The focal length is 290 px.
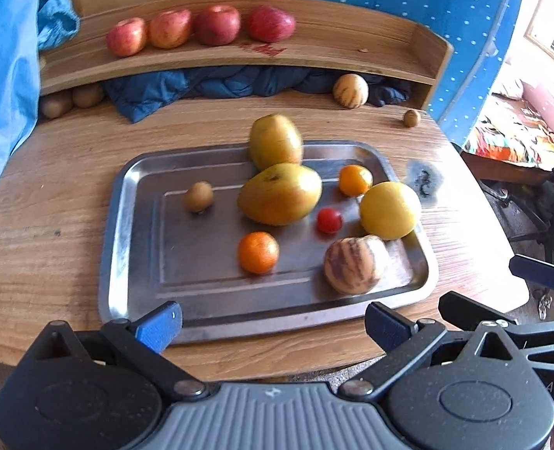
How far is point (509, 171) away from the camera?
113.6 cm

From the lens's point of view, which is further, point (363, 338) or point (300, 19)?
point (300, 19)

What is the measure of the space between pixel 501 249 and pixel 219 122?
15.71 inches

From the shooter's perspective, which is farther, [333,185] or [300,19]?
[300,19]

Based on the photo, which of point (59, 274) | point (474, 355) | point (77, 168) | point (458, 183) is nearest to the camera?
point (474, 355)

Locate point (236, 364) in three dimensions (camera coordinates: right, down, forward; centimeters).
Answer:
(-3.0, 10.5, 19.9)

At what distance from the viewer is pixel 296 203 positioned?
0.238 m

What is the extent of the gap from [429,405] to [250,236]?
195 mm

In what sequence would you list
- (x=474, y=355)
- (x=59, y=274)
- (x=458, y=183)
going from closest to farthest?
(x=474, y=355)
(x=59, y=274)
(x=458, y=183)

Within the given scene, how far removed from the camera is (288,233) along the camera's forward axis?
268mm

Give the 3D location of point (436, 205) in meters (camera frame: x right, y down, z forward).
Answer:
(0.193, -0.025, 0.311)

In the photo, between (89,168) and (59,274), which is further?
(89,168)

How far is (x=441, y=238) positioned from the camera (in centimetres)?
28.5

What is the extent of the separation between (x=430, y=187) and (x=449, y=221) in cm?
5.1

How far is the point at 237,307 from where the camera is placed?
0.740ft

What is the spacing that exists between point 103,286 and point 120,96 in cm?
28.3

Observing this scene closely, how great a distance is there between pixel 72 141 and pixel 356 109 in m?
0.416

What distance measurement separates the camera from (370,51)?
15.62 inches

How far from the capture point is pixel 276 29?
1.104 feet

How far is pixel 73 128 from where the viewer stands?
32.7cm

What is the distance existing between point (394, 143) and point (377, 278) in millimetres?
235

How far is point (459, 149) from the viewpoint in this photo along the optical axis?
56.6 cm

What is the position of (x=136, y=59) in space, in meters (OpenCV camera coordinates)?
(-0.195, -0.235, 0.321)
